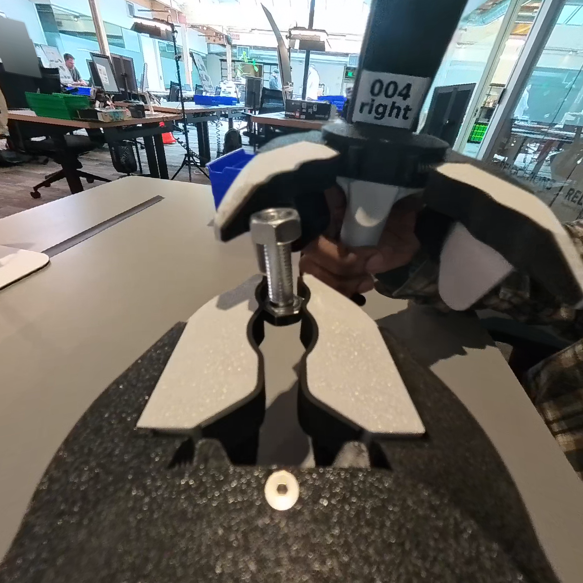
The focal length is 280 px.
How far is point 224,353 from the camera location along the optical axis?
0.267ft

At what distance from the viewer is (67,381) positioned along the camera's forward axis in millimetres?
225

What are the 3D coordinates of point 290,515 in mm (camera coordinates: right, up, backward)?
(0, -37, -45)

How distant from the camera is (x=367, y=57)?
0.521 ft

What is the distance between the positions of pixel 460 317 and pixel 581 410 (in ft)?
0.44

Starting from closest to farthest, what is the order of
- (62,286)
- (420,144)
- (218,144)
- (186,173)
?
(420,144) < (62,286) < (186,173) < (218,144)

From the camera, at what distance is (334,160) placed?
0.441 feet

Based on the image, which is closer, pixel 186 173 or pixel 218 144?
pixel 186 173

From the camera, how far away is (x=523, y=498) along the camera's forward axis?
0.19 meters

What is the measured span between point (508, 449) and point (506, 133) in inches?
178.82

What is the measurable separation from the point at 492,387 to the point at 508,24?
5.37m

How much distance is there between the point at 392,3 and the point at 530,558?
0.20m

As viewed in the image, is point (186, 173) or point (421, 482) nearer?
point (421, 482)

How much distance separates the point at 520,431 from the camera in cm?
22.9

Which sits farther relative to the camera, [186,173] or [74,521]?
[186,173]

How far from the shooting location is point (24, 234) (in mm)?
428

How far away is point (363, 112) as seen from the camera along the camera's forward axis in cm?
18.2

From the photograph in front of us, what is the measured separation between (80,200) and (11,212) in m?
2.57

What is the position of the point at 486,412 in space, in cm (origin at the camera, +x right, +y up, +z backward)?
(16.6, -10.4, -24.1)

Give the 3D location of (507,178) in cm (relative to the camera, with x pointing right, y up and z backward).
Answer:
(9.8, 5.1, -13.1)

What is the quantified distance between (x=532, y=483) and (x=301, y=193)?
0.25m

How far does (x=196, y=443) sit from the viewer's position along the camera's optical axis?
0.195ft

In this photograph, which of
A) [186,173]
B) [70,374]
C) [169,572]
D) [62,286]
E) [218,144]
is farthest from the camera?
[218,144]
